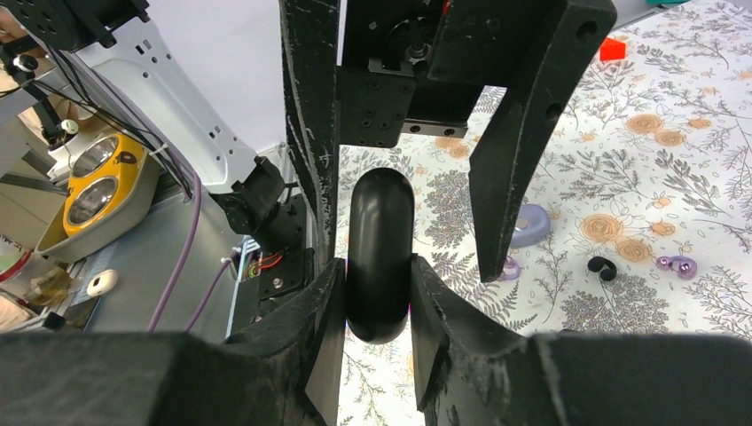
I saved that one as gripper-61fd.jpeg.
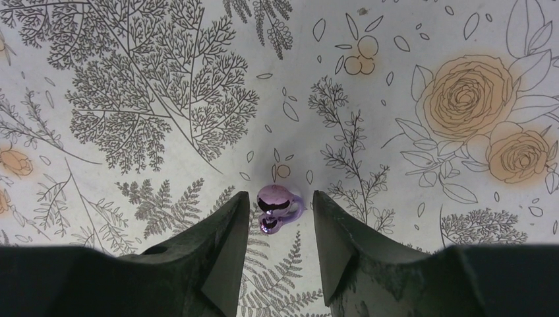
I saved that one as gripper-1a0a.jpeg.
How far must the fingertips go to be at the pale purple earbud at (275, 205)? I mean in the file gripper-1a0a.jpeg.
Measured from the fingertips, the pale purple earbud at (275, 205) is 0.3 inches away.
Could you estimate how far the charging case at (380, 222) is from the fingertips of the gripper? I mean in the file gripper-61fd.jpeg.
The charging case at (380, 222) is located 0.8 inches from the end effector's fingertips.
